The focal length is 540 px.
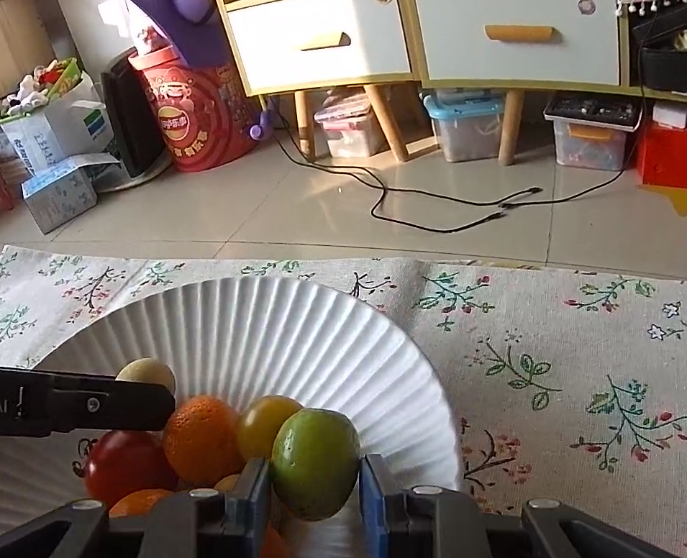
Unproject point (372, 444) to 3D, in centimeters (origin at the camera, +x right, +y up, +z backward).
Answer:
(1.0, -5.6, -17.7)

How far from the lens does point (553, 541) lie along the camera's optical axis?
72mm

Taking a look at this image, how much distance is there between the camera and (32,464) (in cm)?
20.1

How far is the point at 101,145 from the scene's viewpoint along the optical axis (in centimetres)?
150.0

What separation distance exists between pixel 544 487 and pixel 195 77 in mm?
1247

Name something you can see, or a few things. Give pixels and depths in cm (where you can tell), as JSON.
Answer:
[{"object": "floral tablecloth", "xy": [642, 396], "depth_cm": 19.6}, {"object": "yellow-framed cabinet", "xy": [426, 37], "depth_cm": 92.0}, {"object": "red tomato", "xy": [122, 466], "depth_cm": 18.2}, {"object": "olive-yellow round fruit", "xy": [266, 425]}, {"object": "green round fruit", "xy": [316, 462], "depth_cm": 12.8}]

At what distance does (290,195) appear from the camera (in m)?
1.136

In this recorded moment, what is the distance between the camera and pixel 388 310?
265 millimetres

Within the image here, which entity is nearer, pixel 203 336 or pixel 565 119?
pixel 203 336

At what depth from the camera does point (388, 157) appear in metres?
1.178

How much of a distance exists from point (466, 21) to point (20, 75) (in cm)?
140.9

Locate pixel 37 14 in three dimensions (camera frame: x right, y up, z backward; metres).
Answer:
(-1.017, 0.949, -1.455)

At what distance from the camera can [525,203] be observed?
0.944m

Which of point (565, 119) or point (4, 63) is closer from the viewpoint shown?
point (565, 119)

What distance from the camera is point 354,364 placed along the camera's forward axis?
0.202 m

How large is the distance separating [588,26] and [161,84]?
0.961m

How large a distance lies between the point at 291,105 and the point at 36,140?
0.795 metres

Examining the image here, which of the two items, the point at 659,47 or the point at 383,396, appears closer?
the point at 383,396
